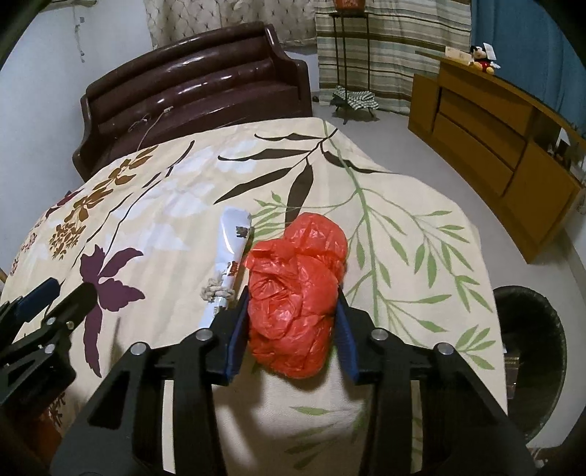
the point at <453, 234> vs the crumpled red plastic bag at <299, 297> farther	the point at <453, 234>
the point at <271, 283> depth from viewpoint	0.092 m
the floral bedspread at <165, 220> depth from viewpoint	0.191 m
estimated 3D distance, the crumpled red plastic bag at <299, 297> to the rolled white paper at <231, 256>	0.064 m
